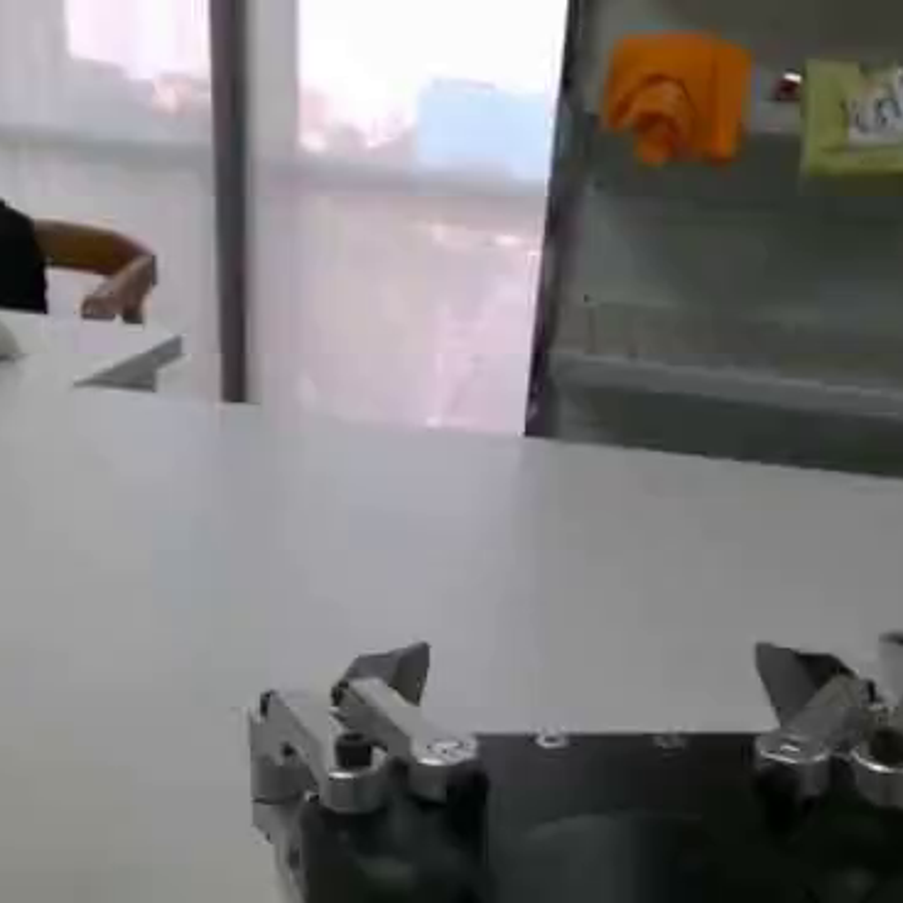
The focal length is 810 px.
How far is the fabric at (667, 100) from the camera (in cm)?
103.7
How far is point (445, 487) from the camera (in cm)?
53.1
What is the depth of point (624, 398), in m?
1.534
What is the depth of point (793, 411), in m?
1.526
